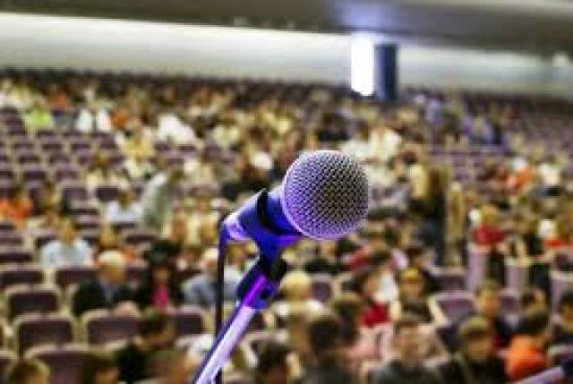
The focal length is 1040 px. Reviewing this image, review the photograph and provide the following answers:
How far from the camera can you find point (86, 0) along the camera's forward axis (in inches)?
531

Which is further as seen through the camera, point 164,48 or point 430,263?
point 164,48

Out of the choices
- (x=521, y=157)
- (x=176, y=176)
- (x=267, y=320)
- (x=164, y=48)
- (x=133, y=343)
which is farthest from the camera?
(x=164, y=48)

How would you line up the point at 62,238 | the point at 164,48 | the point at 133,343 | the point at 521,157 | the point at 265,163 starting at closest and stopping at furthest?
the point at 133,343 → the point at 62,238 → the point at 265,163 → the point at 521,157 → the point at 164,48

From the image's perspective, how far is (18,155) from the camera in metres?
12.2

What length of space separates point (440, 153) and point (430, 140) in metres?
0.86

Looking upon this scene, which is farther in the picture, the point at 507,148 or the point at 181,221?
the point at 507,148

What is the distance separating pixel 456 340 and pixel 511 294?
1902 millimetres

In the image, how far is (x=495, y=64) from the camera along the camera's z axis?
23938mm

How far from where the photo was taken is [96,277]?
22.6 feet

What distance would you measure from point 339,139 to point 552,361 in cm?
921

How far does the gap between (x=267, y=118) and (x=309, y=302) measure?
355 inches

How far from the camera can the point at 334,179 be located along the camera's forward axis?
1.51 metres

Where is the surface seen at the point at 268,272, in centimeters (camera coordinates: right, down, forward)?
(-3, 12, 156)

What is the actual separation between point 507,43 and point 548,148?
2.04 m

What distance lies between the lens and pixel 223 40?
20.7 m

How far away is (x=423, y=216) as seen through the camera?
31.2 feet

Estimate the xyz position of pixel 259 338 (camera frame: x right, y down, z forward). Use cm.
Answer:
(-15, 80, 569)

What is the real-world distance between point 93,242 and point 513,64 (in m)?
17.3

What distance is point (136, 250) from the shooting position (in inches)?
330

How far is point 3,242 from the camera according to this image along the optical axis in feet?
27.3

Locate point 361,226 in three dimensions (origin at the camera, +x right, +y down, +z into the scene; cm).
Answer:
(11, 5, 157)

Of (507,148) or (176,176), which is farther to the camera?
(507,148)
